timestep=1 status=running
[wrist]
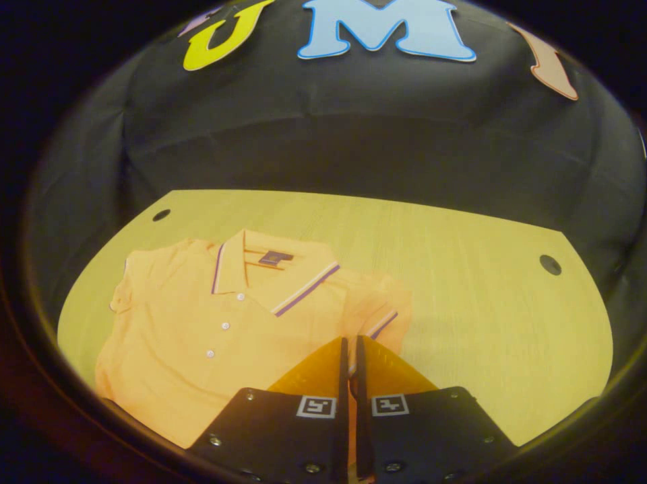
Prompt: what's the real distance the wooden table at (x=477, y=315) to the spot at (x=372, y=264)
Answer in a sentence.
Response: I get 6.0 in.

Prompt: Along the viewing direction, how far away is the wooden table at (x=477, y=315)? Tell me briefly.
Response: Looks like 7.2 in.

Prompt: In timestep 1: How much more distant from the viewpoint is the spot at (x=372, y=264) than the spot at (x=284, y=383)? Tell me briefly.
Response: Approximately 7.5 in.

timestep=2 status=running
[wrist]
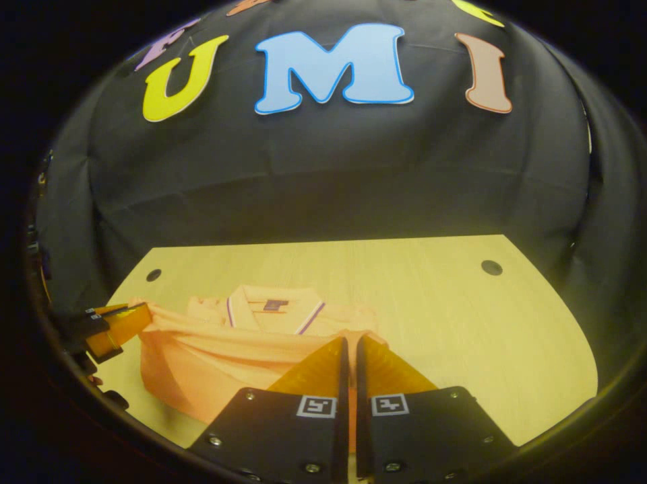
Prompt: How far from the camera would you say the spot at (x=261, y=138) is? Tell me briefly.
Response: Roughly 16.9 in.

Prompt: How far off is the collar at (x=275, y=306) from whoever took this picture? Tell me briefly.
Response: 13.6 in or so.

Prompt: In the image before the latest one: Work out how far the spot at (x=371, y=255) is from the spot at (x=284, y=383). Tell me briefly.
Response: Roughly 8.9 in.

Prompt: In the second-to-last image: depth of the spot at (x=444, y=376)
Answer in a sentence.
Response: The depth is 5.5 in.

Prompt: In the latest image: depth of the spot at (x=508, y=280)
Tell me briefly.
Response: About 12.5 in.

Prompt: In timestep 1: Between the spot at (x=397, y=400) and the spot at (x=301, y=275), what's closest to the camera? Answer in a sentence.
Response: It looks like the spot at (x=397, y=400) is nearer.

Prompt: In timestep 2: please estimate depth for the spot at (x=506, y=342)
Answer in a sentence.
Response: I'd say 8.2 in.

